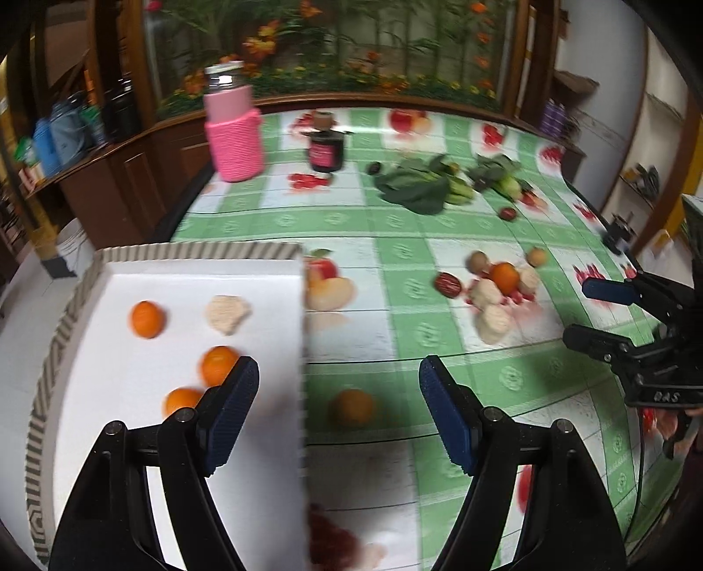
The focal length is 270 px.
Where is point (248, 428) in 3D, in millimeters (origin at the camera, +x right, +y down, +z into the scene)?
(-59, 92, 154)

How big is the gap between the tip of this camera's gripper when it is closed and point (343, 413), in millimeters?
44

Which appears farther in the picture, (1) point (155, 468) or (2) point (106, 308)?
(2) point (106, 308)

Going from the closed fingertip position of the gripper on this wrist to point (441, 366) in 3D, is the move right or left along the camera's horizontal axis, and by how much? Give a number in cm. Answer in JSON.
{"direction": "right", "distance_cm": 4.2}

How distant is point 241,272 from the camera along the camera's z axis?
23.3 cm

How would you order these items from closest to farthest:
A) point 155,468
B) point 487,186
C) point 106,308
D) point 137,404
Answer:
point 155,468
point 137,404
point 106,308
point 487,186

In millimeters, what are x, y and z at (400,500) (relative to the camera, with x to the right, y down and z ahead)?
(39, 132, 127)

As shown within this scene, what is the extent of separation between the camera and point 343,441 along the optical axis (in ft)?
0.509

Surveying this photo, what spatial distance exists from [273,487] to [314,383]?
0.262ft

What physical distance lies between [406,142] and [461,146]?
4.85 inches

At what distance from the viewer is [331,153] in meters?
0.361

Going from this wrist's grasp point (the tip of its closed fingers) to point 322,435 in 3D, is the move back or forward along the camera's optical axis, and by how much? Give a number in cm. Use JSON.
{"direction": "forward", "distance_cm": 2.7}

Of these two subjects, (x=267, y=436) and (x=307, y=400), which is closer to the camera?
(x=267, y=436)

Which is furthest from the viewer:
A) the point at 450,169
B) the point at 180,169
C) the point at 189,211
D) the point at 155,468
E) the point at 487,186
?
the point at 180,169

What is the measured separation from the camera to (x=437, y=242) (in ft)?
0.924

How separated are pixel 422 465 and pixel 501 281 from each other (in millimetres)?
175

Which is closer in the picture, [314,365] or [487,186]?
[314,365]

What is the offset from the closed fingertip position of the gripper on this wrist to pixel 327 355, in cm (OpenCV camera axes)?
(-0.8, 1.5, 6.6)

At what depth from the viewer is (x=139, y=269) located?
8.63 inches

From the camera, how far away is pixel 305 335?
20.8cm

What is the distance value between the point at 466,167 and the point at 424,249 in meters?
0.250

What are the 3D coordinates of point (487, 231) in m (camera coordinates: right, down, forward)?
(0.189, -0.072, 0.302)

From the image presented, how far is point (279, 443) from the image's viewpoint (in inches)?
5.88

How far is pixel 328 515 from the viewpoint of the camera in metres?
0.121

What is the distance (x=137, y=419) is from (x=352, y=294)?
0.207 meters

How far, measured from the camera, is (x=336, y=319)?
0.218 metres

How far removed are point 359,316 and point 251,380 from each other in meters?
0.127
